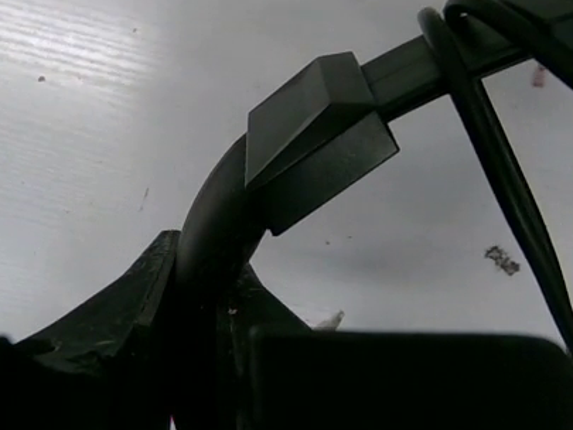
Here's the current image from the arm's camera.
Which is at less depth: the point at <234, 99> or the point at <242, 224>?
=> The point at <242, 224> is closest.
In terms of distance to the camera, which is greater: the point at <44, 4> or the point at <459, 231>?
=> The point at <459, 231> lies farther out.
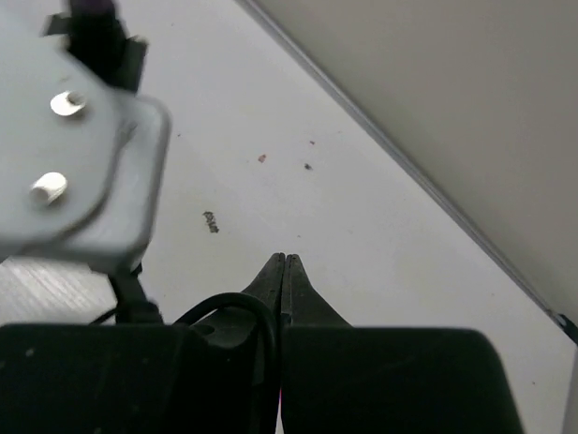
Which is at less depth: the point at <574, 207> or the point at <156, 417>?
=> The point at <156, 417> is closest.
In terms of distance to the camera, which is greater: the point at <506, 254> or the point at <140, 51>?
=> The point at <506, 254> lies farther out.
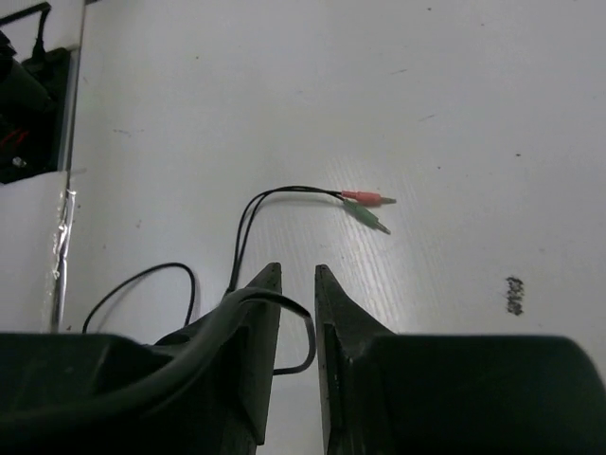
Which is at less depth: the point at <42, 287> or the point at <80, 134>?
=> The point at <42, 287> is closest.
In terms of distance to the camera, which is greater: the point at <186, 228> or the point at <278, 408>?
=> The point at <186, 228> lies farther out.
